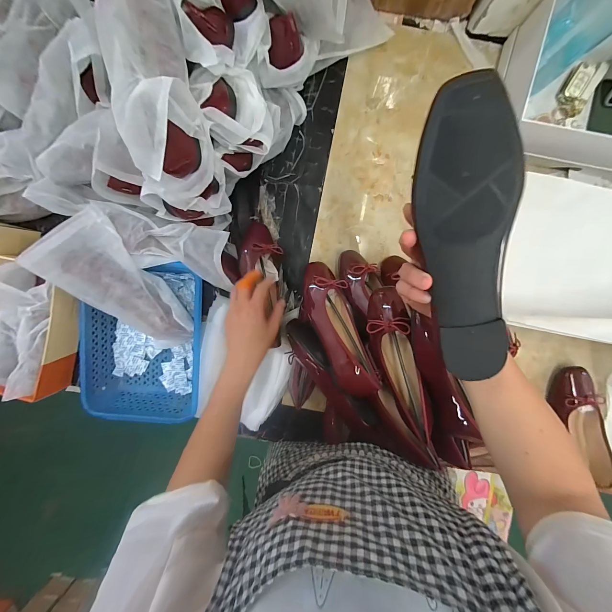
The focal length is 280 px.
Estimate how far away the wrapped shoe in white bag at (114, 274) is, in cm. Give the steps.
Opposite edges: (28, 248), (192, 336)
Real size across the view ~ 35.8 cm
Apparent size = sqrt((192 - 28)**2 + (336 - 248)**2) = 186 px
Depth = focal length * real size / apparent size = 280 * 35.8 / 186 = 53.9 cm
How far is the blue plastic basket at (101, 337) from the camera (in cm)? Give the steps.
Opposite edges: (163, 264), (163, 424)
Real size across the view ~ 33.8 cm
Apparent size = 424 - 264 = 160 px
Depth = focal length * real size / apparent size = 280 * 33.8 / 160 = 59.1 cm
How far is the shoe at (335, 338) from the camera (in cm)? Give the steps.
Opposite edges: (309, 263), (360, 397)
Real size across the view ~ 26.2 cm
Apparent size = sqrt((360 - 309)**2 + (397 - 263)**2) = 143 px
Depth = focal length * real size / apparent size = 280 * 26.2 / 143 = 51.3 cm
